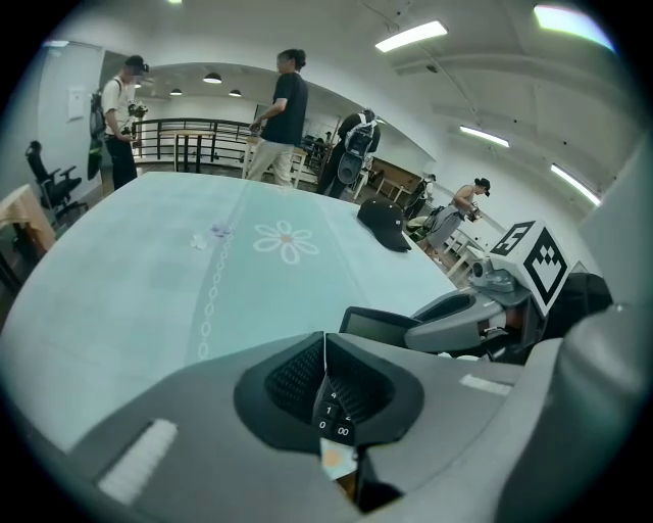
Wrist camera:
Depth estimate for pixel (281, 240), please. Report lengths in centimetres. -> The camera is 33.6 cm from pixel (281, 240).
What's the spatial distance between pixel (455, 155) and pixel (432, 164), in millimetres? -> About 822 mm.
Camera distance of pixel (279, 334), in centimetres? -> 18.8 cm or so.
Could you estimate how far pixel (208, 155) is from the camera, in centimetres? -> 242.3 cm.
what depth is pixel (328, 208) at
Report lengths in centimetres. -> The camera is 58.0 cm from pixel (328, 208).
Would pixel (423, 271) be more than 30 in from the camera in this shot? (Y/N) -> N.
